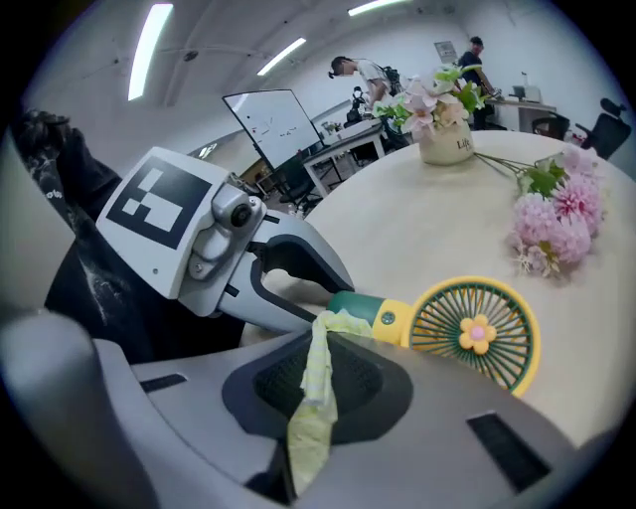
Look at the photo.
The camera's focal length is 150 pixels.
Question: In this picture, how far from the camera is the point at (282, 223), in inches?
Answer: Somewhere near 5.2 in.

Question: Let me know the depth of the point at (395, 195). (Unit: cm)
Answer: Approximately 24.6 cm.

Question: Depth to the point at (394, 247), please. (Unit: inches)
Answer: Maybe 6.8 in.

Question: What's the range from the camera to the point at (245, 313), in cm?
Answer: Maybe 10.0 cm.

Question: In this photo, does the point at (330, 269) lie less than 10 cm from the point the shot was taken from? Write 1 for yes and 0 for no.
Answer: 0

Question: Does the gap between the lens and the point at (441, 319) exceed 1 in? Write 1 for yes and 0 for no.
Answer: 1

